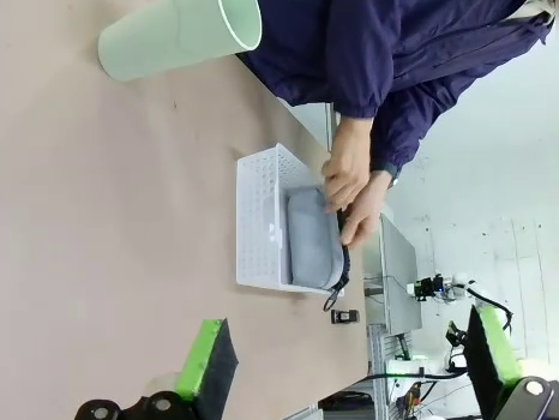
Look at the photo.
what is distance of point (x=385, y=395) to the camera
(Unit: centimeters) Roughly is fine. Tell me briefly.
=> Measured from the camera, point (x=385, y=395) is 188 cm away.
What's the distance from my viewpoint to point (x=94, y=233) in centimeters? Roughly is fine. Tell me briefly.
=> Point (x=94, y=233) has a depth from the camera of 39 cm.
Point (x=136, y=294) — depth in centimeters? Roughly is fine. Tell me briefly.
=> The camera sees point (x=136, y=294) at a depth of 43 cm.
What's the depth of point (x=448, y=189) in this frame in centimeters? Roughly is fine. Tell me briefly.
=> In camera coordinates, point (x=448, y=189) has a depth of 355 cm.
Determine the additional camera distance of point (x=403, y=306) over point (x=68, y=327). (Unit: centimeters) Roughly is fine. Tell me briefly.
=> The depth of point (x=403, y=306) exceeds that of point (x=68, y=327) by 189 cm.
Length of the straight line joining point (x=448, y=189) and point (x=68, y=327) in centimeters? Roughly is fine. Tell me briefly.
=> Between point (x=448, y=189) and point (x=68, y=327), the distance is 361 cm.
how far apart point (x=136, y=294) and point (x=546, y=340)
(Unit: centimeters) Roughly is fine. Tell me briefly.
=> Straight-line distance, point (x=136, y=294) to point (x=546, y=340): 341 cm.
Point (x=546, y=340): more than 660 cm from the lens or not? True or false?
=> False.
